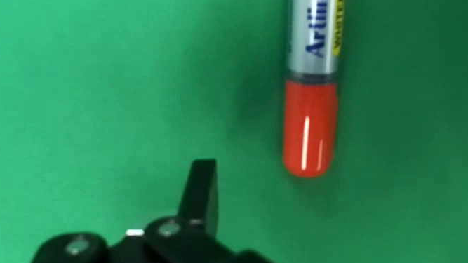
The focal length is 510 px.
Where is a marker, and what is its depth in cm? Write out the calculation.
Position in the image: (313, 43)
Endpoints: (290, 19), (343, 21)
Apparent size = sqrt((343 - 290)**2 + (21 - 19)**2) = 53 px
True size ~ 1.7 cm
Distance from the camera = focal length * true size / apparent size = 510 * 1.7 / 53 = 16.4 cm
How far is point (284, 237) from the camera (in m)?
0.21
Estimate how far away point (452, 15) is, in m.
0.17
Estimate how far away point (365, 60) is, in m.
0.18
